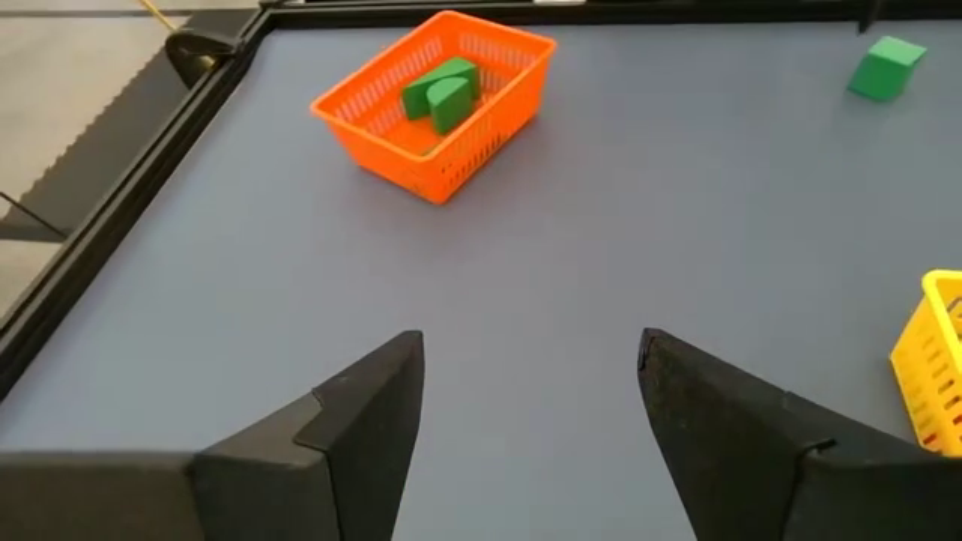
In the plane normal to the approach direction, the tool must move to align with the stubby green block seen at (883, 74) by 28.2 centimeters to the right and 7.4 centimeters up.
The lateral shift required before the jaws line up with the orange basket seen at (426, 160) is 4.7 centimeters to the left.
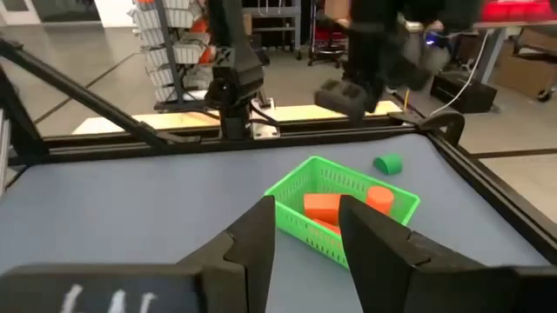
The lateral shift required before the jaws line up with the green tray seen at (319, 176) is 4.5 centimeters to the right.
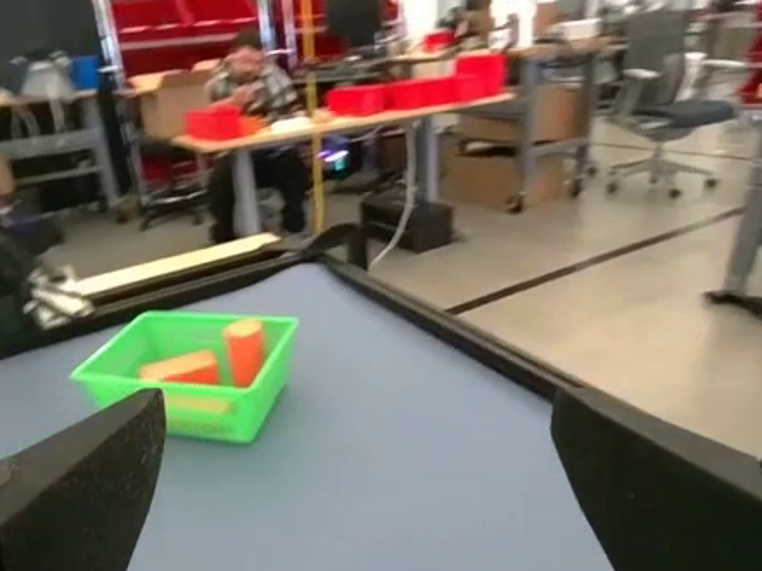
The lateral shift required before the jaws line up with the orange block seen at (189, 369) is 10.8 centimeters to the left.
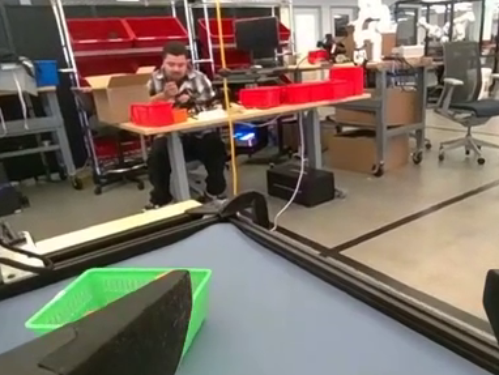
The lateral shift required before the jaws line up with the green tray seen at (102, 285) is 23.6 centimeters to the left.
